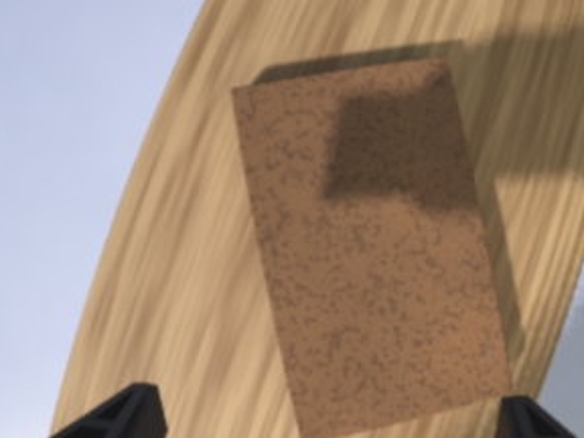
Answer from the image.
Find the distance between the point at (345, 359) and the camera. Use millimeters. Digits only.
223

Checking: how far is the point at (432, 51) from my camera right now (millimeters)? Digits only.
255

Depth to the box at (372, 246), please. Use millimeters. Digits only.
226

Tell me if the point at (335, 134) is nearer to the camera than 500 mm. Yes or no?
yes

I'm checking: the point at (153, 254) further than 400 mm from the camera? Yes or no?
no

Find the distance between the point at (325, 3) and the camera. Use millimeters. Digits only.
255

